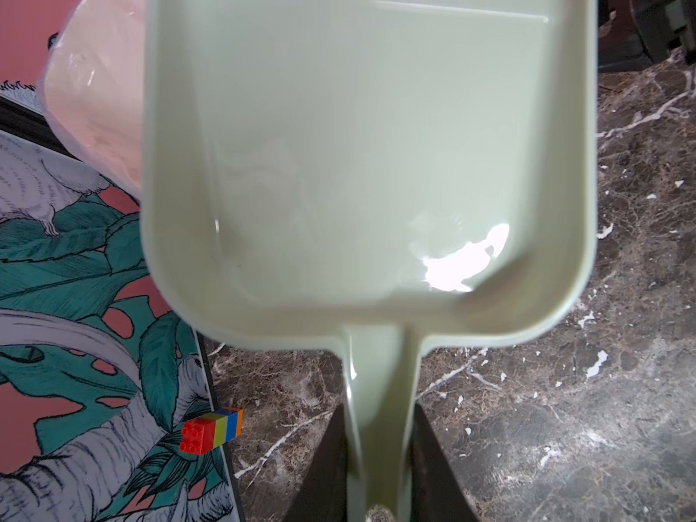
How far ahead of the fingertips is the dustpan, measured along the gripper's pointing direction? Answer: 3.0 cm
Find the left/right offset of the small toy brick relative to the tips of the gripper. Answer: Left: 20.9 cm
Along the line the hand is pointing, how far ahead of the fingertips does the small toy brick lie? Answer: 17.7 cm
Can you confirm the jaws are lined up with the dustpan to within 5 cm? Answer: No
